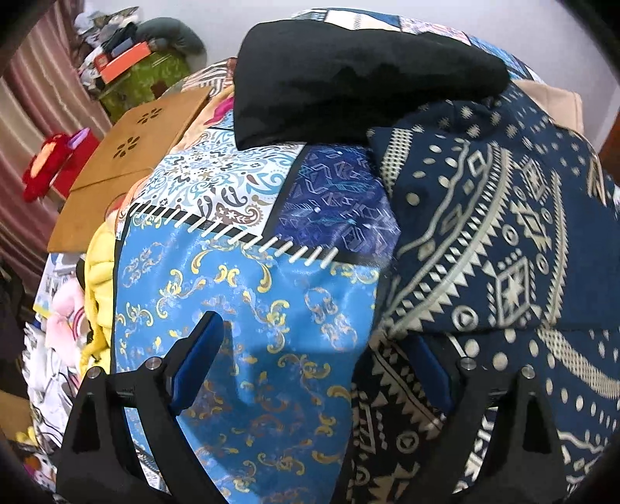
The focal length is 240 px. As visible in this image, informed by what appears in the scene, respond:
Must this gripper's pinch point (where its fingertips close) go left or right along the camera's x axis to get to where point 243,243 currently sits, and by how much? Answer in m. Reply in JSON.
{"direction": "left", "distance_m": 0.041}

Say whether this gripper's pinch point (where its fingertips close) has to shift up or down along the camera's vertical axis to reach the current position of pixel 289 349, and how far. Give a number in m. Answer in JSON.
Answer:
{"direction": "down", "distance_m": 0.022}

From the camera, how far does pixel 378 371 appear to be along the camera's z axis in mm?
105

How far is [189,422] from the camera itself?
0.101 metres

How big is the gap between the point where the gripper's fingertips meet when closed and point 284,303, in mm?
16

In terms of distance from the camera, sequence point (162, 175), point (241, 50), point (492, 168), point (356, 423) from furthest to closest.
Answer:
point (241, 50) → point (162, 175) → point (492, 168) → point (356, 423)

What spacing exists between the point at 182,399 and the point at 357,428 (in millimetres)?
84

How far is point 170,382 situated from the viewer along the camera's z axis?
0.059m

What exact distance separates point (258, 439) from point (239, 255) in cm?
11.6

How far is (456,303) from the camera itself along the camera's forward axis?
9.5 centimetres

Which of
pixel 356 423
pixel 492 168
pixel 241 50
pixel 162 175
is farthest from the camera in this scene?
pixel 241 50

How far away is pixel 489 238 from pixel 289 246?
0.396ft

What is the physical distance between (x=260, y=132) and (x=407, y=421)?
0.754 feet

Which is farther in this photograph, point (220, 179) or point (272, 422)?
point (220, 179)

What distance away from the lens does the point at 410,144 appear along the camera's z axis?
15.7 cm

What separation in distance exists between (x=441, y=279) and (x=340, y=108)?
146 mm

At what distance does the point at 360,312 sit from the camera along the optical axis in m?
0.138

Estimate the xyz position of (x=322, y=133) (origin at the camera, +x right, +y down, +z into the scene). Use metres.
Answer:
(0.011, -0.100, 0.189)

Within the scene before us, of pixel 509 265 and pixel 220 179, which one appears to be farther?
pixel 220 179

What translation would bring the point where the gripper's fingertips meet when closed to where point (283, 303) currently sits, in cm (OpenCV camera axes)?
(-1.5, -0.4, 0.3)

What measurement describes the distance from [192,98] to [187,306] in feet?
1.968

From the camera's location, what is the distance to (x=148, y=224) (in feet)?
0.456

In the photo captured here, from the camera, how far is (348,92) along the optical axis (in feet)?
0.489

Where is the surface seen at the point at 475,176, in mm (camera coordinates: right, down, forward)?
(112, -50, 128)

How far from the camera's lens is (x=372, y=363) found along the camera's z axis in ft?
0.352

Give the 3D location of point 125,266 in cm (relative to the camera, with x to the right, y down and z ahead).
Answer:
(-13.2, 1.2, 13.2)
